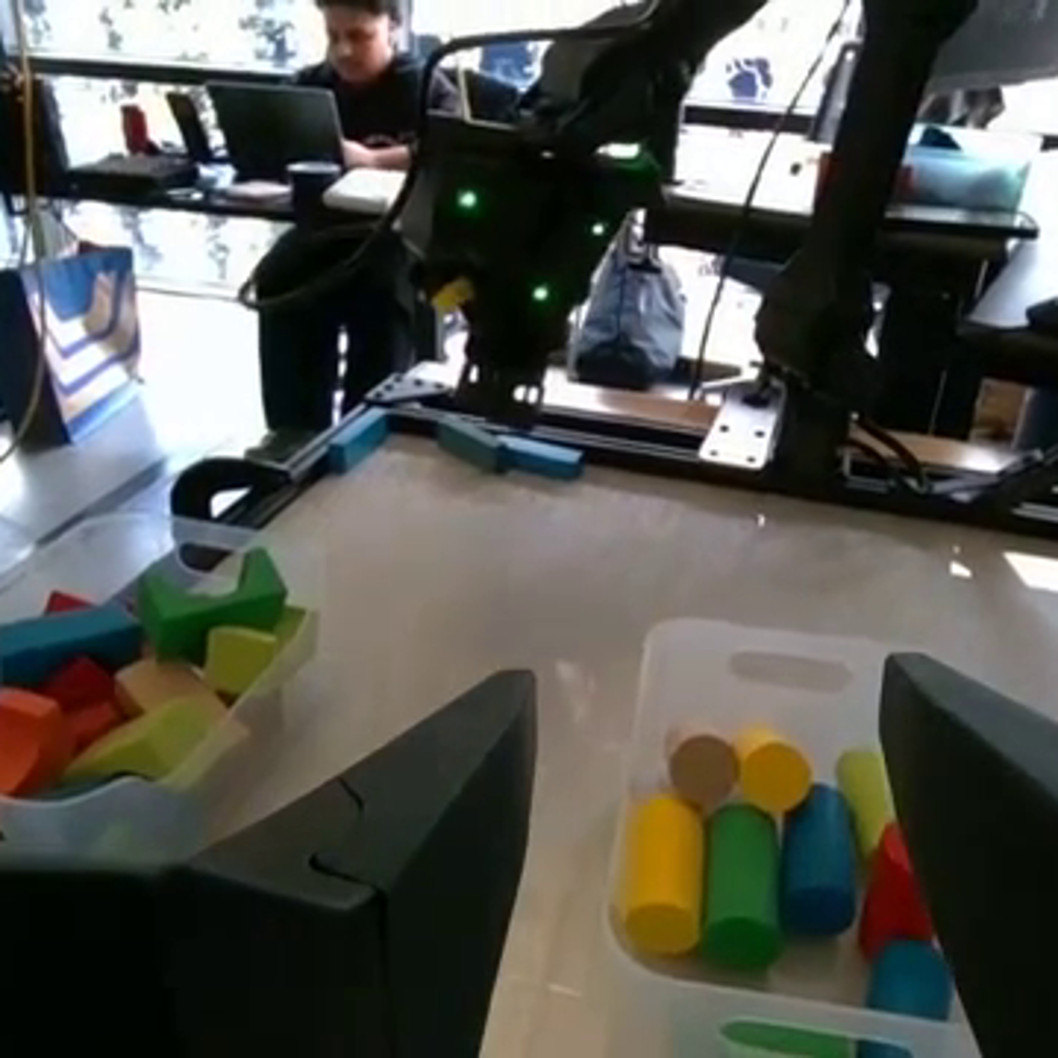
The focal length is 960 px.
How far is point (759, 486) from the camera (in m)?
0.754
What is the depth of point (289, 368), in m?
2.612
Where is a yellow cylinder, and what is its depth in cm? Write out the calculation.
Position in the image: (659, 871)
Edges: (657, 954), (664, 795)
Span in the image = sqrt((664 - 657)^2 + (954 - 795)^2) = 159 px
Physical span ≈ 6.3 cm
Depth = focal length * physical span / span in the image = 960 * 6.3 / 159 = 38.0 cm
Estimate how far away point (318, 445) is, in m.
0.738
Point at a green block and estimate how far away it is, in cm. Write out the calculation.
Position in the image: (183, 615)
Edges: (143, 623), (287, 594)
Span in the image = sqrt((287 - 143)^2 + (623 - 594)^2) = 147 px
Physical span ≈ 6.4 cm
Depth = focal length * physical span / span in the image = 960 * 6.4 / 147 = 41.8 cm
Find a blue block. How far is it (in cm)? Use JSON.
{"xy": [27, 648], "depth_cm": 41.4}
